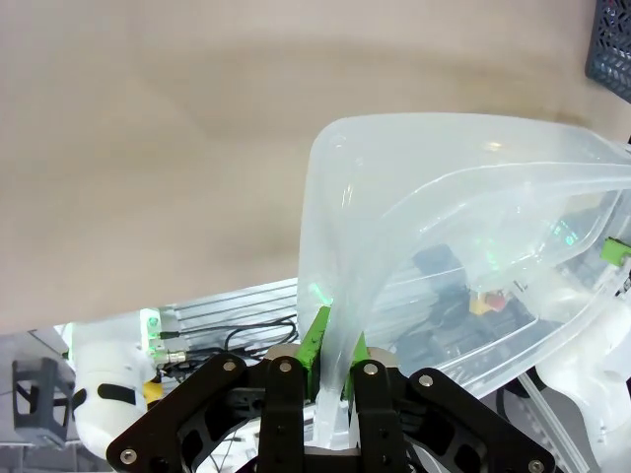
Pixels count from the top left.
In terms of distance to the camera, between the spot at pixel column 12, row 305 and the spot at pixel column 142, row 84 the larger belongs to the spot at pixel column 12, row 305.
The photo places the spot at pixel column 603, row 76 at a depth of 34.5 centimeters.
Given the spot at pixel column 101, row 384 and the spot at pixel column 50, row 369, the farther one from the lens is the spot at pixel column 50, row 369.
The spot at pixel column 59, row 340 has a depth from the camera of 145.1 centimeters.
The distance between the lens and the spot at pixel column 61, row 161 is 24.7 centimeters.
